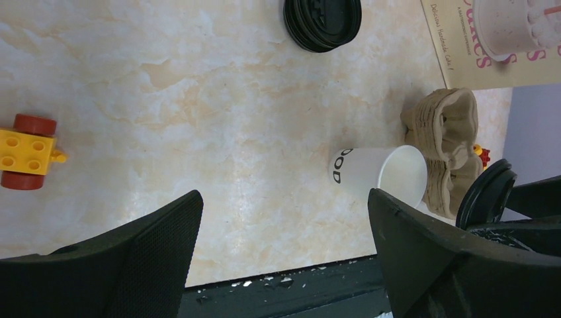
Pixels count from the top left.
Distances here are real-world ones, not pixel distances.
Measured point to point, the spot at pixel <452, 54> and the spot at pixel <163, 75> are 0.482 m apart.
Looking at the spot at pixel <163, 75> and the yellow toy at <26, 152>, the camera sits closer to the yellow toy at <26, 152>.
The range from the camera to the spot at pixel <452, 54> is 0.504 m.
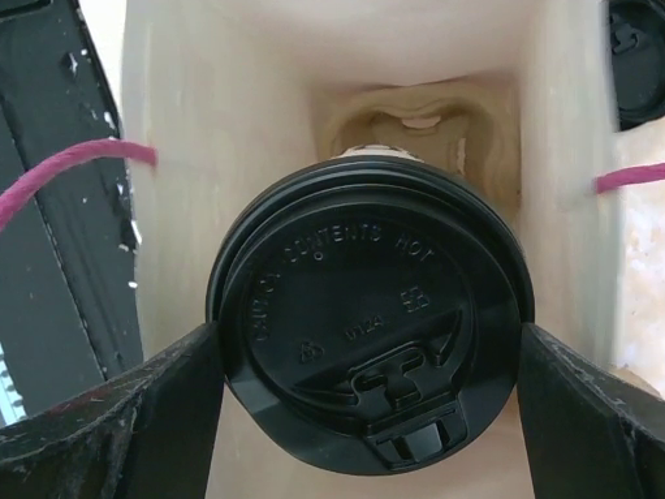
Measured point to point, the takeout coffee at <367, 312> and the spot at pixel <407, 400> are 0.027 m apart.
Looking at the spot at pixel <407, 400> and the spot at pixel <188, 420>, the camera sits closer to the spot at pixel <188, 420>.
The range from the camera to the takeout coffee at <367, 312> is 0.142 m.
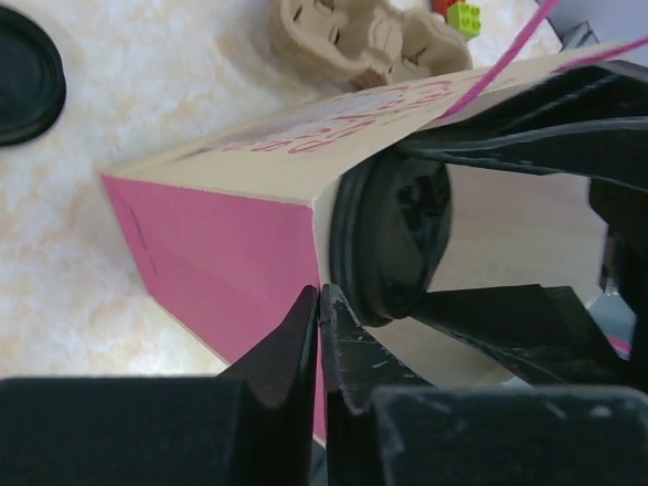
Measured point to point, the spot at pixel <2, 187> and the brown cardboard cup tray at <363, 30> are 0.324 m apart.
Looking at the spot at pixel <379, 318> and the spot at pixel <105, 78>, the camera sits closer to the spot at pixel <379, 318>.
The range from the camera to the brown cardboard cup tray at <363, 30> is 0.428 m.
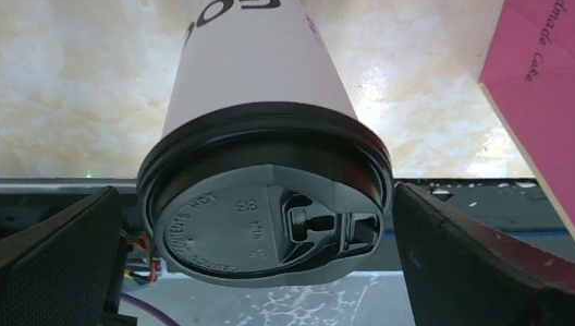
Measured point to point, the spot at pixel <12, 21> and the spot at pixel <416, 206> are 0.208 m apart.
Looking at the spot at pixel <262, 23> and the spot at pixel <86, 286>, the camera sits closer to the spot at pixel <86, 286>.
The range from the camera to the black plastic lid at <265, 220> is 0.159 m.
